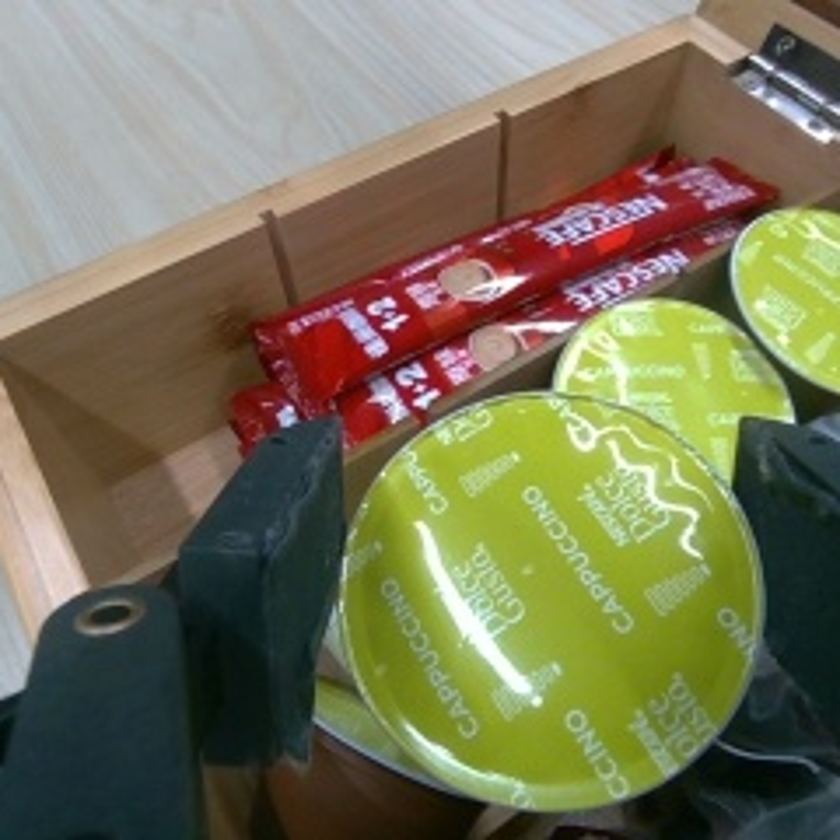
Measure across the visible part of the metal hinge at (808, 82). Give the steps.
Actual size ≈ 2.0 cm
Edges: (787, 115), (827, 53)
Apparent size = √((827 − 787)² + (115 − 53)²) = 74 px
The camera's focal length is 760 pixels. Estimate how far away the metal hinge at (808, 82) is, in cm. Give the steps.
Distance = focal length × actual size / apparent size = 760 × 2.0 / 74 = 20.5 cm
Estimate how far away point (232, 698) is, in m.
0.070
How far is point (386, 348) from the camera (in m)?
0.183
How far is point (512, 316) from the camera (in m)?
0.197
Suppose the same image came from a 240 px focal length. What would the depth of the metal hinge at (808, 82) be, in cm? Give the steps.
Distance = focal length × actual size / apparent size = 240 × 2.0 / 74 = 6.5 cm
